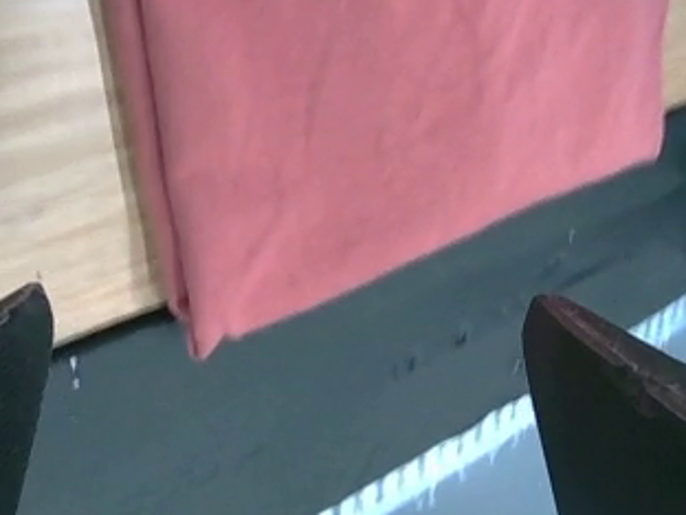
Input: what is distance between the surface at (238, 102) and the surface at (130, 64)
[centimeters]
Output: 2.9 cm
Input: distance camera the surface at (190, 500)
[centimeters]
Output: 27.9 cm
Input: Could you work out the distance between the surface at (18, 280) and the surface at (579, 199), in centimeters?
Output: 22.9 cm
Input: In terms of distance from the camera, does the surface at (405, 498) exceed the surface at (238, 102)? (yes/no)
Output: Yes
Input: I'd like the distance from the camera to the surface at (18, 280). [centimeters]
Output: 21.4 cm
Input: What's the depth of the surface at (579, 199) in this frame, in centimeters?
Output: 35.6 cm
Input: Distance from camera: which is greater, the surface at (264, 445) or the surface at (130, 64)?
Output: The surface at (264, 445)
